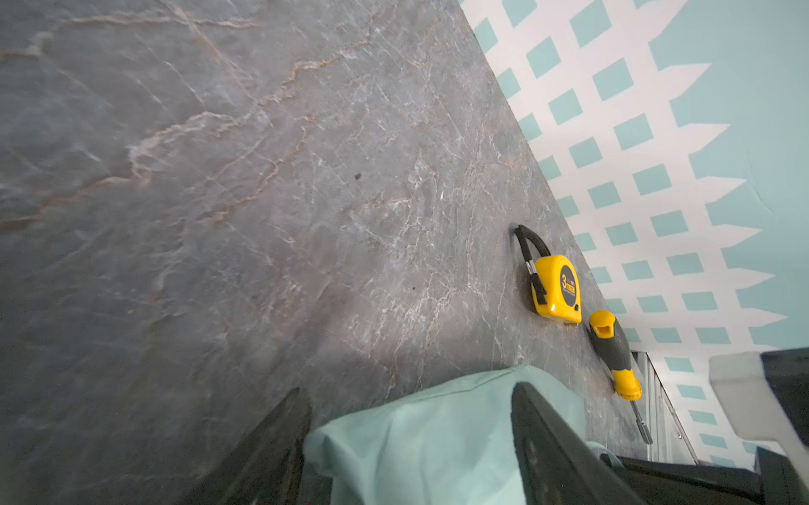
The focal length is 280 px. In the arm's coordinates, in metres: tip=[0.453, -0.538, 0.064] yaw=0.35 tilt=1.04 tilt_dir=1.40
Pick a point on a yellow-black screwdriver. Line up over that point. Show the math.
Yellow-black screwdriver: pixel (614, 354)
Spot straight below the gripper: (344, 395)
Error right in the picture ≈ 0.321 m
Error up in the picture ≈ 0.021 m
Picture right, in the arm's axes = (cos(yaw), sin(yaw)) = (cos(0.35), sin(0.35)) = (0.939, 0.343)
Picture up, in the arm's axes = (-sin(yaw), cos(yaw)) = (-0.343, 0.939)
Move = error right * picture right + error up * picture up = 0.321 * (0.939, 0.343) + 0.021 * (-0.343, 0.939) = (0.294, 0.130) m
Target = tip + move = (0.453, -0.538) + (0.294, 0.130) = (0.747, -0.408) m
Distance to move = sqrt(0.294^2 + 0.130^2) = 0.321 m
Lined up already (within 0.02 m)? 0.321 >= 0.02, so no
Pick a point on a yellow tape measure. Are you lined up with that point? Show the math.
Yellow tape measure: pixel (557, 291)
Spot straight below the gripper: (344, 395)
Error right in the picture ≈ 0.182 m
Error up in the picture ≈ 0.066 m
Picture right, in the arm's axes = (cos(yaw), sin(yaw)) = (cos(0.35), sin(0.35)) = (0.939, 0.343)
Picture up, in the arm's axes = (-sin(yaw), cos(yaw)) = (-0.343, 0.939)
Move = error right * picture right + error up * picture up = 0.182 * (0.939, 0.343) + 0.066 * (-0.343, 0.939) = (0.148, 0.124) m
Target = tip + move = (0.453, -0.538) + (0.148, 0.124) = (0.601, -0.414) m
Distance to move = sqrt(0.148^2 + 0.124^2) = 0.193 m
Lined up (within 0.02 m)? 0.193 >= 0.02, so no
